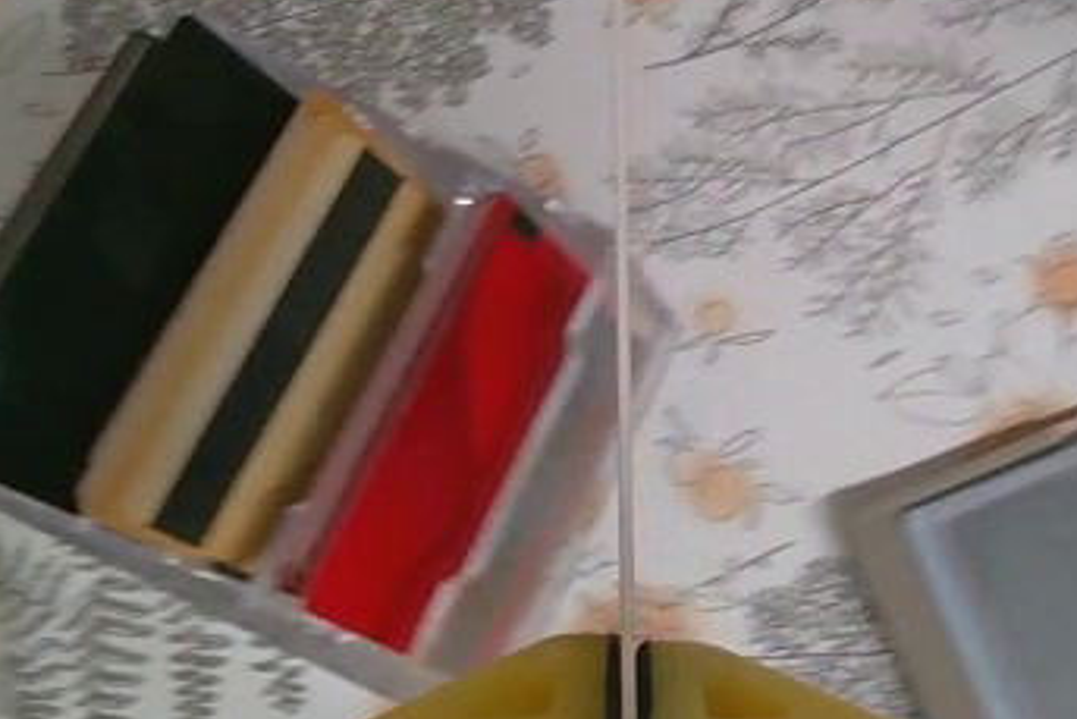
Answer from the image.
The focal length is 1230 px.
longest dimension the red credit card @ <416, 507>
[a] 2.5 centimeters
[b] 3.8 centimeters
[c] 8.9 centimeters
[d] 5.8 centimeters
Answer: [c] 8.9 centimeters
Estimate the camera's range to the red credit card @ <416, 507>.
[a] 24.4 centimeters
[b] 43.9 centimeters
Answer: [a] 24.4 centimeters
